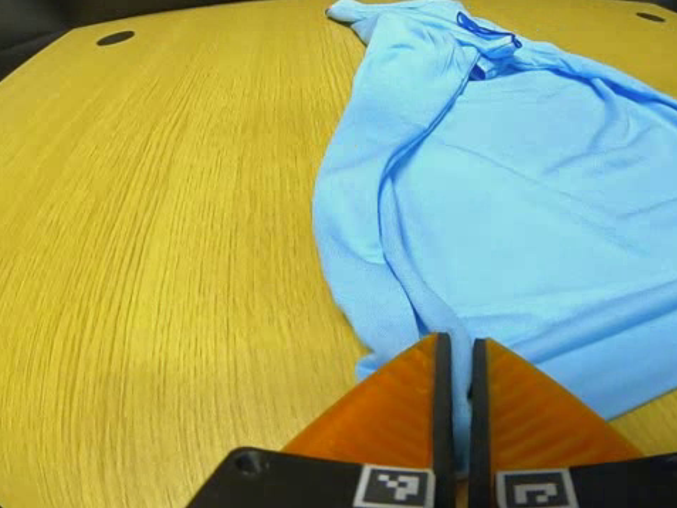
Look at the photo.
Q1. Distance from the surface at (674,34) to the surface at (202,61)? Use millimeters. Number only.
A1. 611

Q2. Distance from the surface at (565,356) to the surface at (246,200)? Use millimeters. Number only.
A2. 175

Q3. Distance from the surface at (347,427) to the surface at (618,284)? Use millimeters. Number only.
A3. 134

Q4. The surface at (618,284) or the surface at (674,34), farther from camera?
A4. surface at (674,34)

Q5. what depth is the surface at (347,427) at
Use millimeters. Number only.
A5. 104

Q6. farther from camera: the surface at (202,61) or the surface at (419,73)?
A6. surface at (202,61)

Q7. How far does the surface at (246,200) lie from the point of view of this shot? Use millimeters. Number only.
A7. 239

